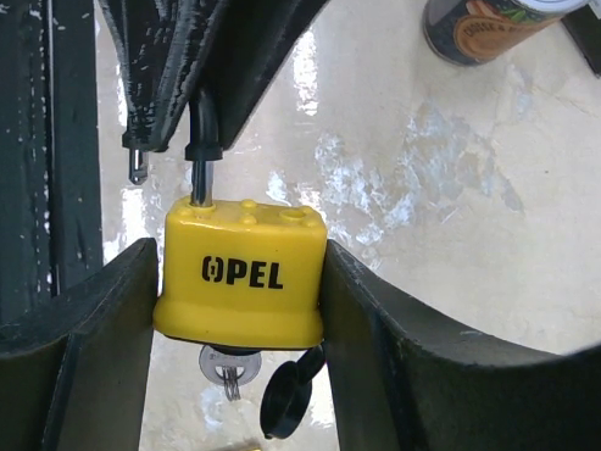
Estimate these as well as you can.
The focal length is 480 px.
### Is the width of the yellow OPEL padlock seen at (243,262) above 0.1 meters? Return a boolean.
False

